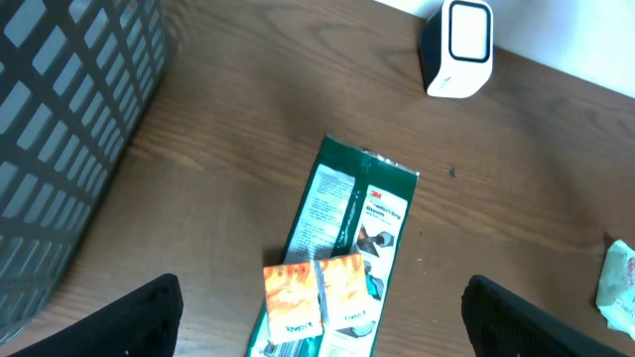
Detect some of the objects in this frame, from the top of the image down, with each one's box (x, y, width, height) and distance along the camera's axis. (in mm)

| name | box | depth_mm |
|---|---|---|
| gray plastic basket | [0, 0, 167, 344] | 214 |
| green 3M package | [247, 136, 172, 221] | 415 |
| orange packet | [319, 254, 50, 75] | 345 |
| orange packet | [263, 262, 60, 82] | 335 |

